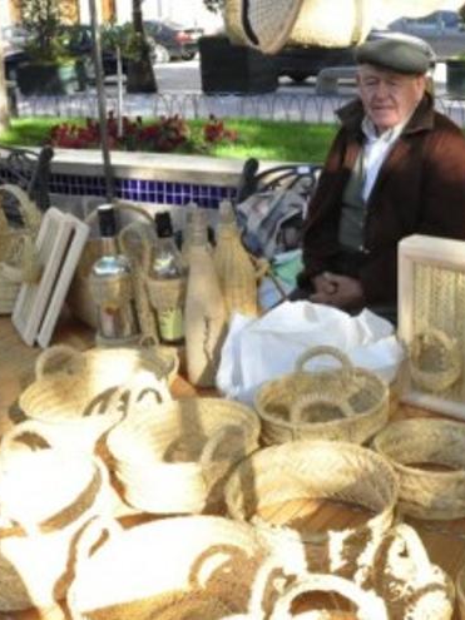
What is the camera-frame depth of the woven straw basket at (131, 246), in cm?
235.5
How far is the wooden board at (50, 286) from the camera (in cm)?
225.6
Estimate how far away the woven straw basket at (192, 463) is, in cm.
164.9
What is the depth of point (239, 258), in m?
2.016
